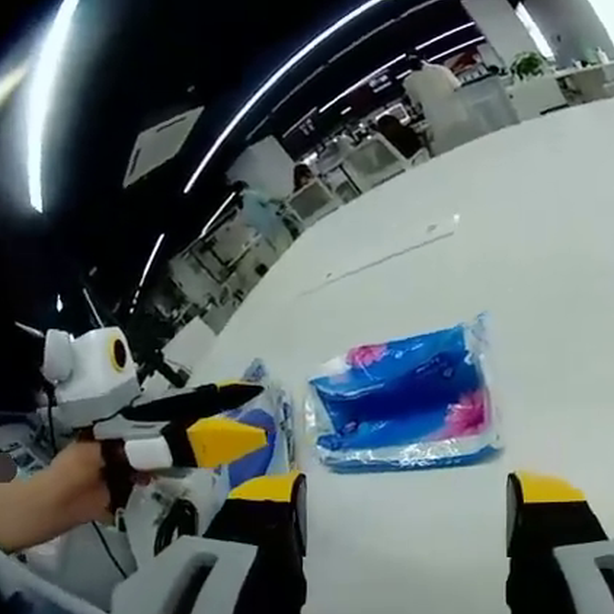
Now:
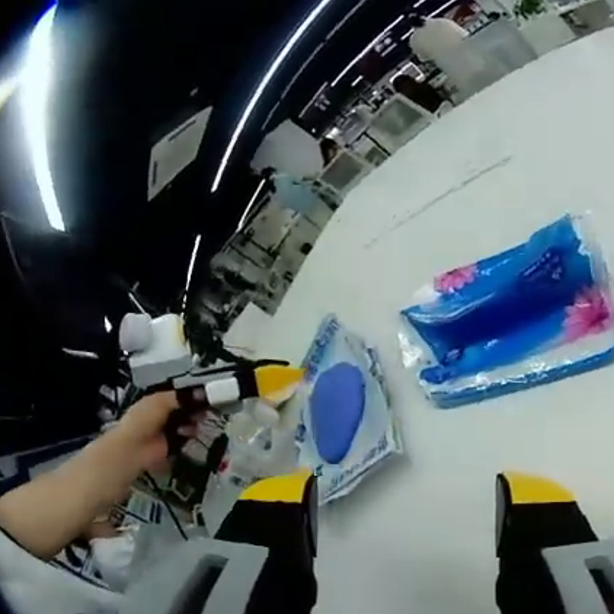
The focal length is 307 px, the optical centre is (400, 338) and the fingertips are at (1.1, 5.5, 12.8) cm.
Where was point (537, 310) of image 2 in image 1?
[426, 403]
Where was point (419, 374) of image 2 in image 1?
[317, 440]
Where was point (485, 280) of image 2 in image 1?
[390, 362]
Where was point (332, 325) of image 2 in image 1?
[258, 371]
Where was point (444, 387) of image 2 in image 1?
[337, 454]
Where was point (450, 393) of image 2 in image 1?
[341, 461]
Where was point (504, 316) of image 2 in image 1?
[397, 402]
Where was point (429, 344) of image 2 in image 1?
[330, 414]
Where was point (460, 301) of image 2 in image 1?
[362, 381]
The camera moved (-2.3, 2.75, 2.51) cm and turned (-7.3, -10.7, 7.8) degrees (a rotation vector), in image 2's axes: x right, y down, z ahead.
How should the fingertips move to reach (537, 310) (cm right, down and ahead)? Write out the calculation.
Same point in image 1: (426, 403)
Lens distortion: too large to triangulate
Estimated depth: about 16.1 cm
Right of the camera: about 7.8 cm
Down from the camera: about -1.6 cm
From the fingertips = (right, down, depth) - fingertips = (7.8, -1.6, 16.1) - (1.1, 5.5, 12.8) = (6.7, -7.1, 3.3) cm
Between the fingers? no
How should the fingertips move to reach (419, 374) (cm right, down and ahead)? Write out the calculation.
Same point in image 1: (317, 440)
Lens distortion: too large to triangulate
Estimated depth: about 19.7 cm
Right of the camera = (x - centre x) * depth / focal length = (419 - 400) * 19.7 / 307 = 1.2 cm
Down from the camera = (y - centre y) * depth / focal length = (374 - 338) * 19.7 / 307 = 2.3 cm
From the fingertips = (right, down, depth) - fingertips = (1.2, 2.3, 19.7) - (1.1, 5.5, 12.8) = (0.1, -3.2, 6.9) cm
Between the fingers? no
